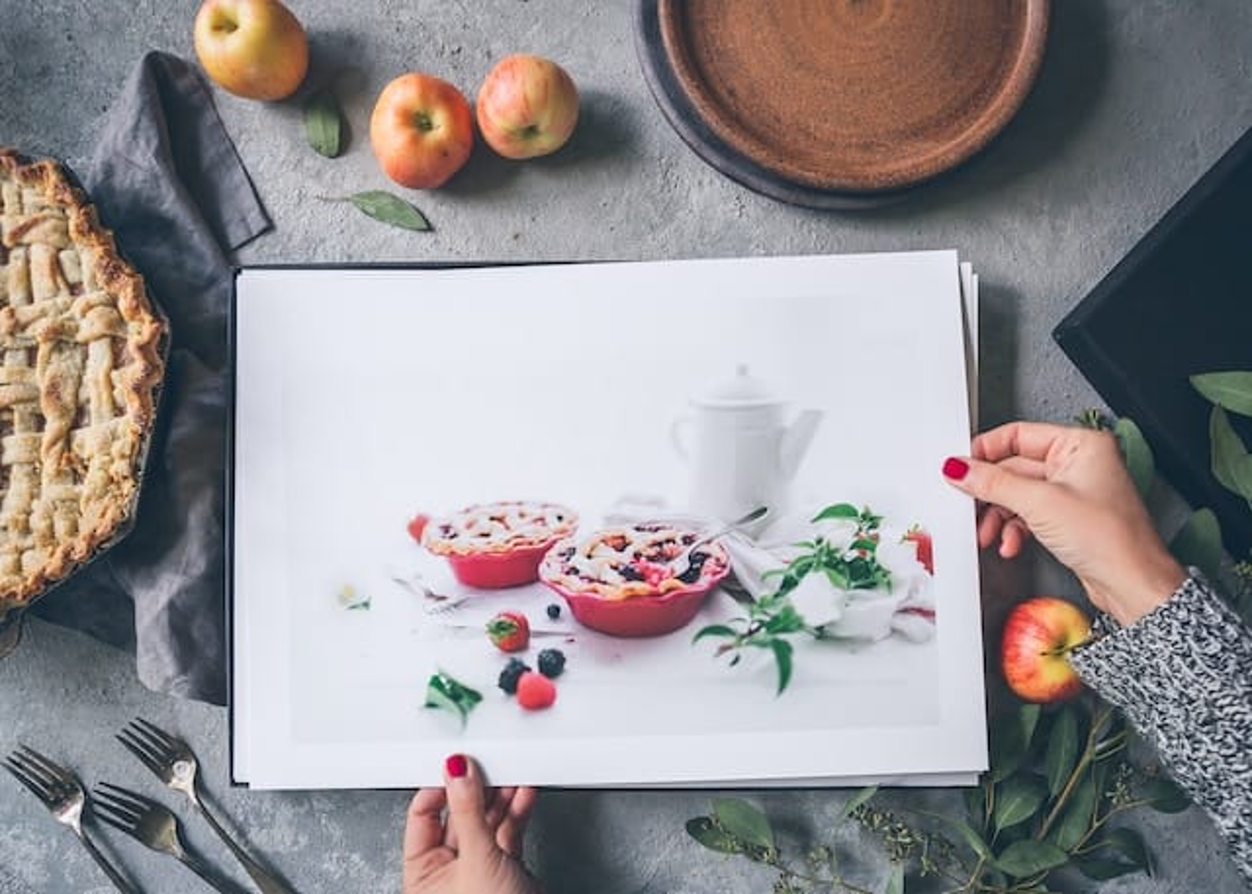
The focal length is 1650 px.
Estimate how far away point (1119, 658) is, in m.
0.89
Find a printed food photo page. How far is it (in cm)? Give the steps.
Location: (607, 523)
Opposite edges: (231, 523), (971, 523)
Size in the image = 971 − 231 = 740 px
Actual size ≈ 42.8 cm
Depth = focal length × actual size ÷ size in the image = 1650 × 42.8 ÷ 740 = 95.4 cm
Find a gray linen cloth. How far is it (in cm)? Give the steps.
Location: (182, 476)
Opposite edges: (171, 693), (177, 59)
Size in the image = √((177 − 171)² + (693 − 59)²) = 634 px
Actual size ≈ 36.7 cm
Depth = focal length × actual size ÷ size in the image = 1650 × 36.7 ÷ 634 = 95.5 cm
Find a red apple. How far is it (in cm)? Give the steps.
Location: (421, 130)
Opposite edges: (417, 73), (425, 188)
Size in the image = √((425 − 417)² + (188 − 73)²) = 115 px
Actual size ≈ 6.6 cm
Depth = focal length × actual size ÷ size in the image = 1650 × 6.6 ÷ 115 = 94.7 cm
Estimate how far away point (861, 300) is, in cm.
95.4
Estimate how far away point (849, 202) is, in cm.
94.9
